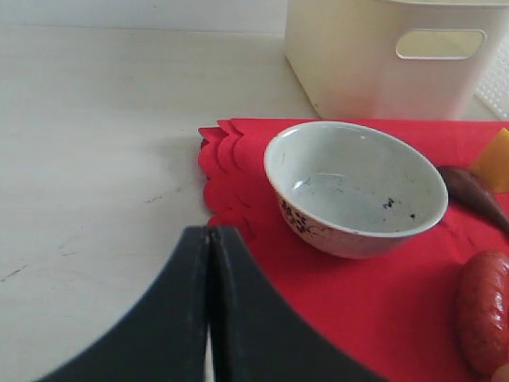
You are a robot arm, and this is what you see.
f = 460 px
[request] how far is the red sausage at pixel (482, 302) off the gripper centerline, left or right? In cm, please. Round it. Return JSON. Positive means left.
[reply] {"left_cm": -16}
[request] does the gripper need to shift right to line up with the bowl at pixel (357, 191)
Return JSON.
[reply] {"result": true}
